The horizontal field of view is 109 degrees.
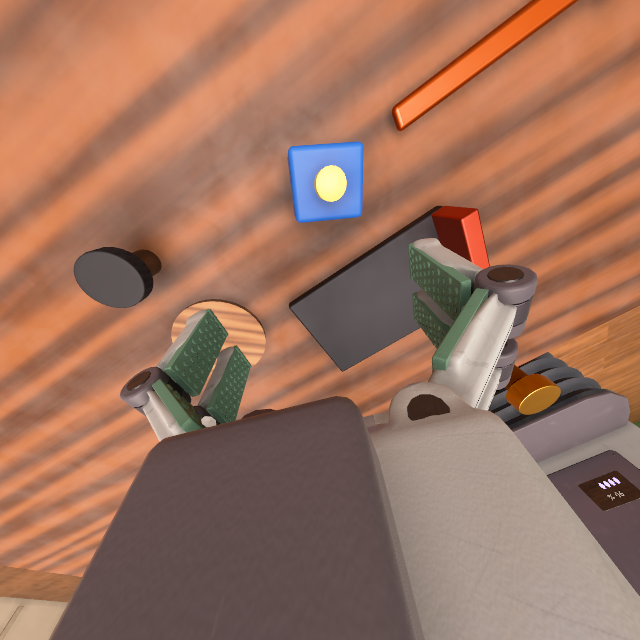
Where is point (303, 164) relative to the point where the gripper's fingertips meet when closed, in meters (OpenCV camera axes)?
(-0.010, -0.107, 0.024)

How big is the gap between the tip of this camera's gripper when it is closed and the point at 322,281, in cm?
10.9

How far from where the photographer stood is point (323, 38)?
0.156 metres

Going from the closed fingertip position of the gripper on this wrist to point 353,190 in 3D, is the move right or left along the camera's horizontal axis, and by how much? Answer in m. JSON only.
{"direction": "right", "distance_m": 0.027}

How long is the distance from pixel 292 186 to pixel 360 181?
52mm

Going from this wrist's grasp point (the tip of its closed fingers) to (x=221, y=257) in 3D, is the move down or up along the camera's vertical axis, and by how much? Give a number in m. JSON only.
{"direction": "up", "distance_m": 0.057}

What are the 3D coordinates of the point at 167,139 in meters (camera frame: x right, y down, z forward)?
(-0.115, -0.136, 0.170)

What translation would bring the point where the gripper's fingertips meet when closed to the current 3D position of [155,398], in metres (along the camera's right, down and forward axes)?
(-0.057, 0.031, -0.056)

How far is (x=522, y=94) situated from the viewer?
0.186m

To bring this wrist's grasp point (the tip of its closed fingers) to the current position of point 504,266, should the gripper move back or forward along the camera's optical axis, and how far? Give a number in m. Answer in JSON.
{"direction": "back", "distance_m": 0.061}

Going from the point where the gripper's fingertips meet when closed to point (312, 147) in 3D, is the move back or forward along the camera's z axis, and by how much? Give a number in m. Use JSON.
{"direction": "forward", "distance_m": 0.021}

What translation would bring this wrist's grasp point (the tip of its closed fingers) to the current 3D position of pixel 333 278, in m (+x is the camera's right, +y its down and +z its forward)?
(0.015, -0.039, 0.095)

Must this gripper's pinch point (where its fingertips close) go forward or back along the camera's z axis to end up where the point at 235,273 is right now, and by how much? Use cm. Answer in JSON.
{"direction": "forward", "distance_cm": 9.0}

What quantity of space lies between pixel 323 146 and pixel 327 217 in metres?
0.046

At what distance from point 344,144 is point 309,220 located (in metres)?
0.055

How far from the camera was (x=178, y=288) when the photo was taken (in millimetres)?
226

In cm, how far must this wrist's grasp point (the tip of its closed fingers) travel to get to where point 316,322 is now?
11.7

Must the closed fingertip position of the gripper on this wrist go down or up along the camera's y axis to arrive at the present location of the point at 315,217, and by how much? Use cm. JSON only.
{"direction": "up", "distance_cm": 7.8}

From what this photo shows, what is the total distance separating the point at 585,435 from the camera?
432mm

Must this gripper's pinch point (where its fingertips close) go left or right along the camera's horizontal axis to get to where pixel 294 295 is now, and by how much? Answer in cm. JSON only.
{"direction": "left", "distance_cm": 2.6}
